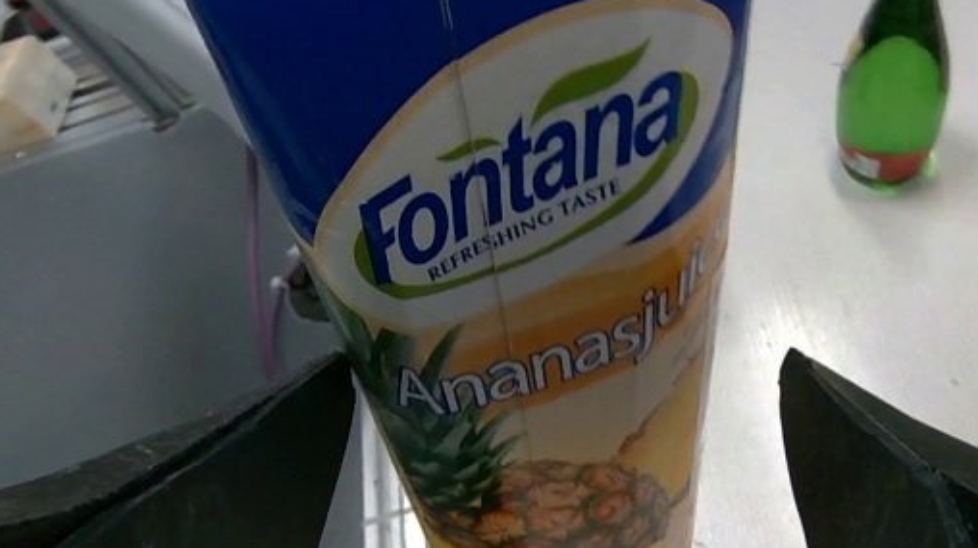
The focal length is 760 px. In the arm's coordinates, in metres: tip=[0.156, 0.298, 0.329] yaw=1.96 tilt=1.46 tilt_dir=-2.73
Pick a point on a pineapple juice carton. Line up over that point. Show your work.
Pineapple juice carton: pixel (472, 25)
Where the gripper would land: (562, 371)
Error right in the picture ≈ 0.010 m (as if seen from straight overhead; perspective puts the point's pixel left of the landing spot)
Error up in the picture ≈ 0.006 m
Picture right, in the arm's axes = (cos(yaw), sin(yaw)) = (cos(1.96), sin(1.96)) = (-0.379, 0.925)
Picture up, in the arm's axes = (-sin(yaw), cos(yaw)) = (-0.925, -0.379)
Move = error right × picture right + error up × picture up = 0.010 × (-0.379, 0.925) + 0.006 × (-0.925, -0.379) = (-0.009, 0.007) m
Goal = tip + move = (0.156, 0.298) + (-0.009, 0.007) = (0.147, 0.305) m
Distance to move = √((-0.009)² + 0.007²) = 0.011 m
Lined up before the move (within 0.02 m)? 0.011 < 0.02, so yes
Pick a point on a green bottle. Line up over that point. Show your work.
Green bottle: pixel (896, 68)
Where the gripper would land: (562, 371)
Error right in the picture ≈ 0.142 m
Error up in the picture ≈ 0.285 m
Picture right, in the arm's axes = (cos(yaw), sin(yaw)) = (cos(1.96), sin(1.96)) = (-0.379, 0.925)
Picture up, in the arm's axes = (-sin(yaw), cos(yaw)) = (-0.925, -0.379)
Move = error right × picture right + error up × picture up = 0.142 × (-0.379, 0.925) + 0.285 × (-0.925, -0.379) = (-0.317, 0.023) m
Goal = tip + move = (0.156, 0.298) + (-0.317, 0.023) = (-0.161, 0.321) m
Distance to move = √((-0.317)² + 0.023²) = 0.318 m
Lined up before the move (within 0.02 m)? 0.318 ≥ 0.02, so no
